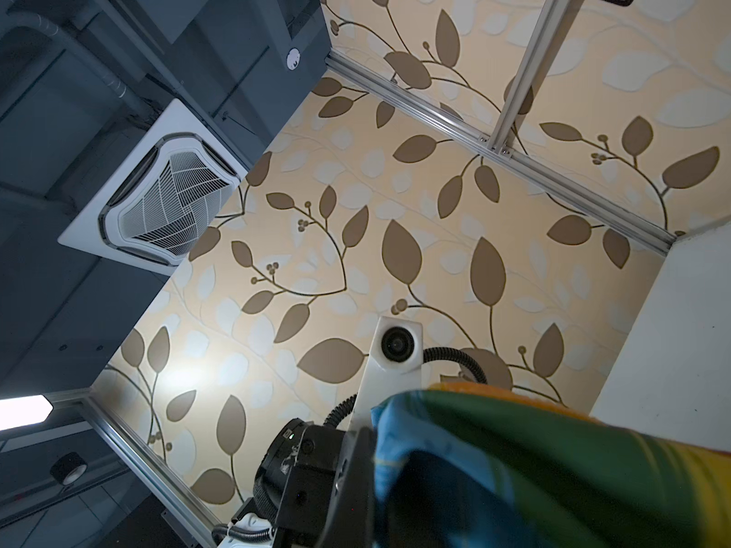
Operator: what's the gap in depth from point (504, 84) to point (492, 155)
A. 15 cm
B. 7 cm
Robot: A
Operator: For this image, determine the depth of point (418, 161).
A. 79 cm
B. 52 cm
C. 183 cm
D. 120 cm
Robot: A
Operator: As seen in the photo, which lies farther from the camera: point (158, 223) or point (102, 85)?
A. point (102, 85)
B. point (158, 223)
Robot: B
